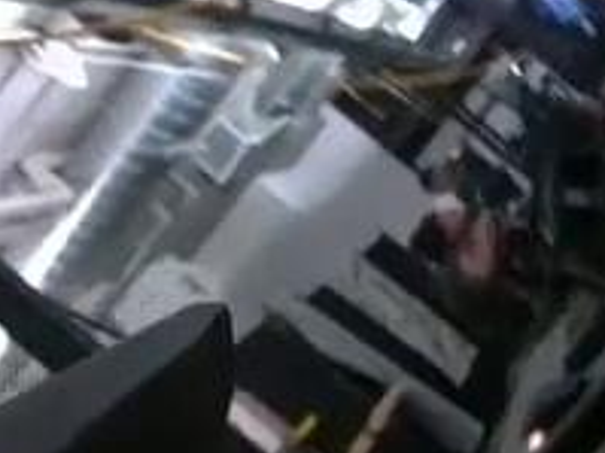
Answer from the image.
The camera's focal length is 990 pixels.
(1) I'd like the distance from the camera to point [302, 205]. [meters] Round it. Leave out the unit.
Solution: 4.77
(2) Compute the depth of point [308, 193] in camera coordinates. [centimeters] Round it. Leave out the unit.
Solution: 476
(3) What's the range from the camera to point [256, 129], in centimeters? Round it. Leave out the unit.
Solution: 470
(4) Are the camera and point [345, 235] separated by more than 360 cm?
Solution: Yep
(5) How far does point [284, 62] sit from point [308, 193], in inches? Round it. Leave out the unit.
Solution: 25
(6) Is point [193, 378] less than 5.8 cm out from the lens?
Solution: Nope
